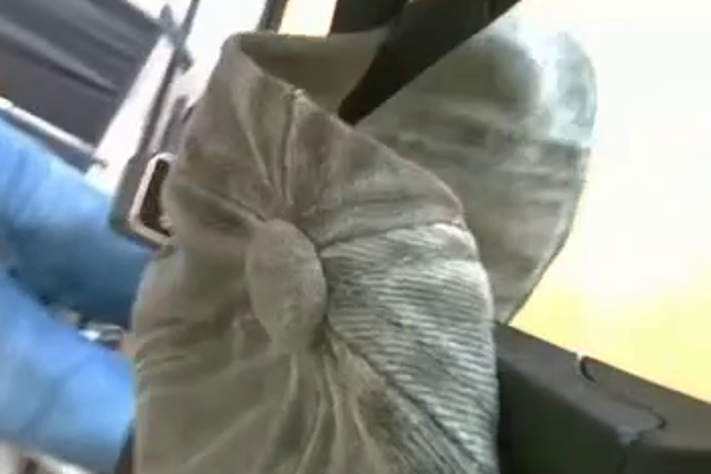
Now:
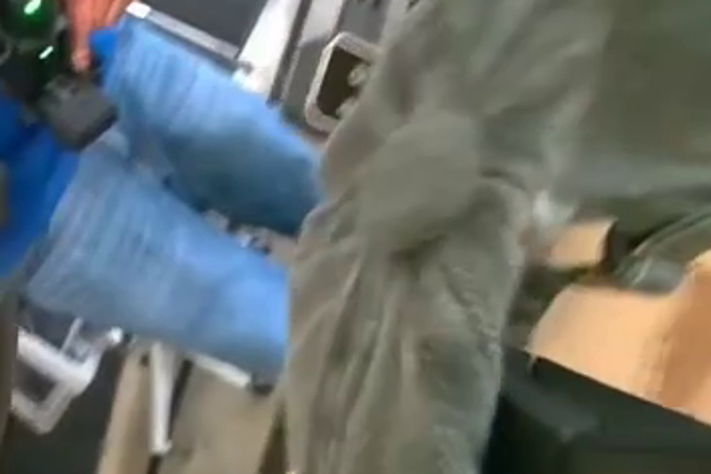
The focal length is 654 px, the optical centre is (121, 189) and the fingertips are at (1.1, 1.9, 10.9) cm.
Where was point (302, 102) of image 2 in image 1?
[127, 211]
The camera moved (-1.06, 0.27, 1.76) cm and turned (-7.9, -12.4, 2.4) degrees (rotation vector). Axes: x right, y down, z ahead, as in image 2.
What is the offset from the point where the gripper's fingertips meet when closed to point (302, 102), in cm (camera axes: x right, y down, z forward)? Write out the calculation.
In image 1: (127, 211)
Lens distortion: small
Corrected for the turn = (127, 211) rotated by (7.9, 12.4, -2.4) degrees = (271, 116)
Shift in x = 271 - 302 = -31 px
Pixels from centre = 271 - 121 = 150 px
Depth = (focal length * move right - pixels from centre * move ahead) / shift = (654 * (-1.06) - 150 * 1.76) / (-31) = (-693.24 - 264) / (-31) = -957.24 / (-31) = 30.9 cm
Right of the camera = (x - centre x) * depth / focal length = (302 - 121) * 30.9 / 654 = 8.6 cm
Down from the camera = (y - centre y) * depth / focal length = (102 - 189) * 30.9 / 654 = -4.1 cm
Offset = (right, down, depth) - fingertips = (8.6, -4.1, 30.9) - (1.1, 1.9, 10.9) = (7.5, -6.0, 20.0) cm
Would closing now pinch that exact spot? no
